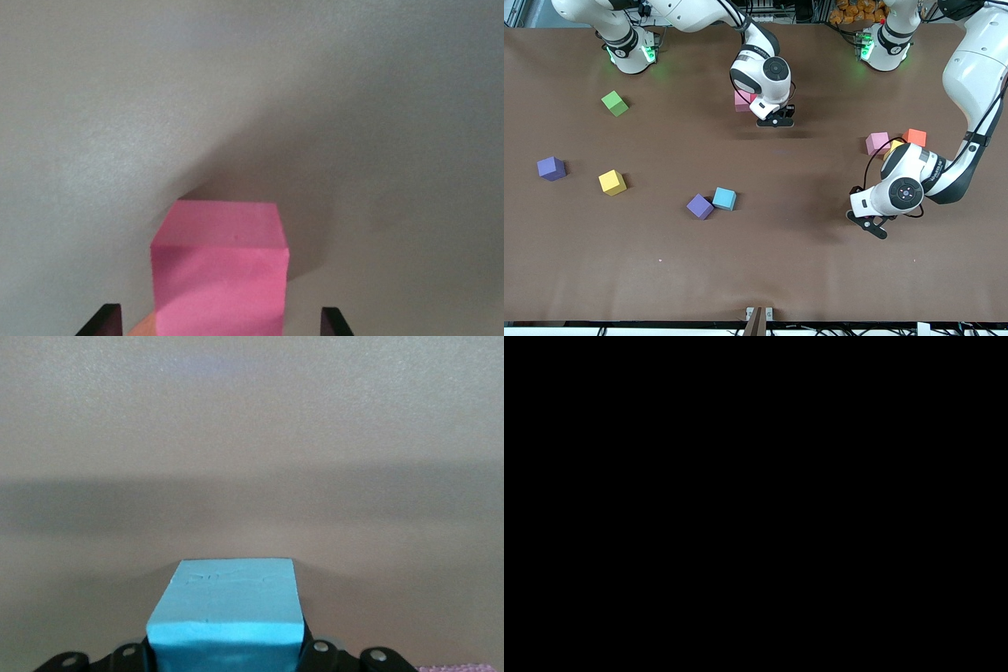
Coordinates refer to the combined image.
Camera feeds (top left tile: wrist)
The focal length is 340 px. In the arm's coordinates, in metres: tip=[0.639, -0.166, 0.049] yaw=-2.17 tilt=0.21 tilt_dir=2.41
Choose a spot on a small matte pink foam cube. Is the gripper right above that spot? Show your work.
Small matte pink foam cube: pixel (219, 275)
Spot straight below the gripper: (221, 324)
Offset right in the image ≈ 0.001 m
Offset up in the image ≈ 0.031 m
Image right, in the arm's axes = (cos(yaw), sin(yaw)) = (cos(-2.17), sin(-2.17)) = (-0.564, -0.826)
Image up, in the arm's axes = (-sin(yaw), cos(yaw)) = (0.826, -0.564)
Move = offset right · image right + offset up · image up = 0.001 · (-0.564, -0.826) + 0.031 · (0.826, -0.564) = (0.025, -0.018) m
Target = tip + move = (0.639, -0.166) + (0.025, -0.018) = (0.664, -0.184) m
Length of the move = √(0.025² + (-0.018)²) = 0.031 m
Lined up (within 0.02 m)? 0.031 ≥ 0.02, so no
